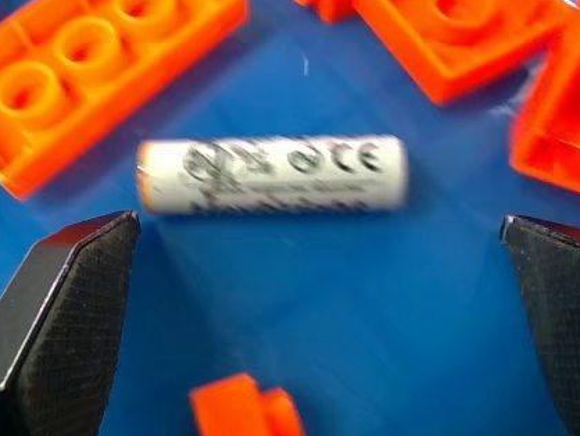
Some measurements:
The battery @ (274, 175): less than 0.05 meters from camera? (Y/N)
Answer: N.
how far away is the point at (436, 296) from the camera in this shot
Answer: Approximately 0.103 meters.
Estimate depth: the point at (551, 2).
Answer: It's roughly 0.112 meters from the lens.
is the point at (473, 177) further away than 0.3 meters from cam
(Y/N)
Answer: N.
